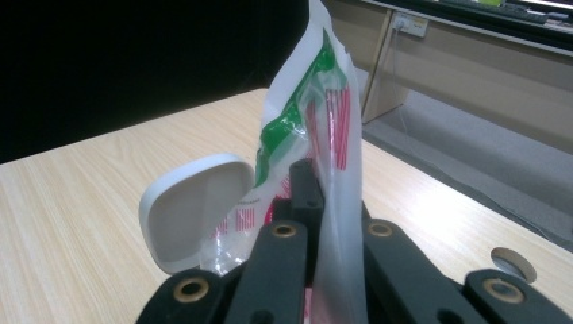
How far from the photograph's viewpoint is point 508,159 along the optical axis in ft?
5.92

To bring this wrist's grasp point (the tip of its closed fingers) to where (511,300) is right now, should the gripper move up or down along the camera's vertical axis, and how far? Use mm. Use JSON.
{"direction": "down", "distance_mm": 17}

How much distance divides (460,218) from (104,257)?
0.45 m

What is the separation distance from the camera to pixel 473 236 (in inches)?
15.20

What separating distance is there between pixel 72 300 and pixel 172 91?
28.02 inches

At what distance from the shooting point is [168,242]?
0.566 feet

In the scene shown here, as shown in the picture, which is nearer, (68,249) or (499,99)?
(68,249)

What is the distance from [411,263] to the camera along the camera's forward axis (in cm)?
6.1

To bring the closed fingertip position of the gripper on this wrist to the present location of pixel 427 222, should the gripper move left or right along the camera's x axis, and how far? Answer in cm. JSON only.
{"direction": "right", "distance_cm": 18.5}

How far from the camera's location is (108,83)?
721 millimetres

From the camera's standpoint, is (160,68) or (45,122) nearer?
(45,122)

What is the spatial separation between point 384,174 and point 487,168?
1613 millimetres

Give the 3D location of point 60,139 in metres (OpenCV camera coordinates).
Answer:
(-0.538, -0.056, 0.696)

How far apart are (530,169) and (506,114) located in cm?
64.8

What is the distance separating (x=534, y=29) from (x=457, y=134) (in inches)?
47.48

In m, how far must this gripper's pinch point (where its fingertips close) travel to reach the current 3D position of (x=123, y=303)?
0.26

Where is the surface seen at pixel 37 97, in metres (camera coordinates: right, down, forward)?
(-0.531, -0.140, 0.623)

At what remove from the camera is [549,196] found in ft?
5.17

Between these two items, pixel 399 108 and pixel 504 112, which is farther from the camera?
pixel 399 108

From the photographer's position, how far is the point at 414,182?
46.2 cm

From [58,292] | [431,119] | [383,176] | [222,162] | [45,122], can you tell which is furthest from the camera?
[431,119]

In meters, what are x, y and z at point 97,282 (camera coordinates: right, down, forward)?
(-0.183, 0.117, 0.284)

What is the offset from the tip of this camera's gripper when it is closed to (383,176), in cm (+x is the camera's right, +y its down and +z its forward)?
(14.7, 1.3, 35.6)

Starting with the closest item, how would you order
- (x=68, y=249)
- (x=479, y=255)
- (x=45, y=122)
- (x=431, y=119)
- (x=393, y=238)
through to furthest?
(x=393, y=238) < (x=68, y=249) < (x=479, y=255) < (x=45, y=122) < (x=431, y=119)

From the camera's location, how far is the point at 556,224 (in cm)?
141.5

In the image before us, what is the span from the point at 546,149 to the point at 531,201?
704mm

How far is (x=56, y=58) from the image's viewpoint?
61.6cm
